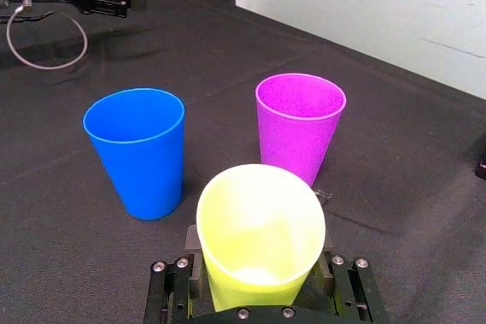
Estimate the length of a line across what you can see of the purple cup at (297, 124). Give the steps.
Physical size ≈ 5.7 cm
Opposite edges: (256, 108), (331, 138)
Size in the image = sqrt((331 - 256)^2 + (138 - 108)^2) = 81 px
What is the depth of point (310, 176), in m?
0.263
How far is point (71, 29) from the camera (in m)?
0.549
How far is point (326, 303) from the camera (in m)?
0.203
